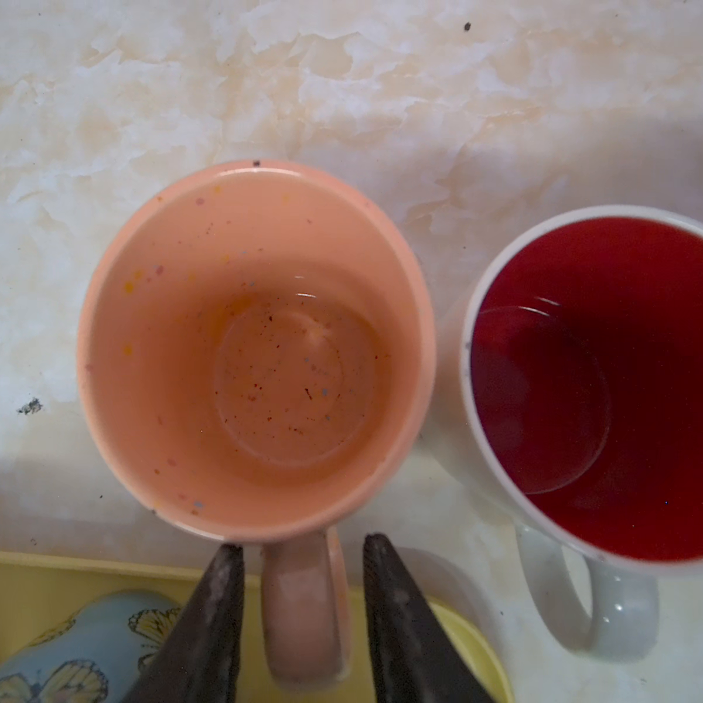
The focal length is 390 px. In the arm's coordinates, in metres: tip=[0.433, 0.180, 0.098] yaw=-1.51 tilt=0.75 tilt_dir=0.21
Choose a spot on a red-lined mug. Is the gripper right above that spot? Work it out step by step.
Red-lined mug: at (638, 390)
Going straight down, the gripper lands at: (297, 558)
Gap right in the image ≈ 0.120 m
Gap up in the image ≈ 0.043 m
Image right, in the arm's axes = (cos(yaw), sin(yaw)) = (cos(-1.51), sin(-1.51)) = (0.061, -0.998)
Image up, in the arm's axes = (-sin(yaw), cos(yaw)) = (0.998, 0.061)
Move = gap right · image right + gap up · image up = 0.120 · (0.061, -0.998) + 0.043 · (0.998, 0.061) = (0.050, -0.117) m
New position = tip + move = (0.433, 0.180) + (0.050, -0.117) = (0.483, 0.063) m
Distance to move = √(0.050² + (-0.117)²) = 0.127 m
Lined up (within 0.02 m)? 0.127 ≥ 0.02, so no
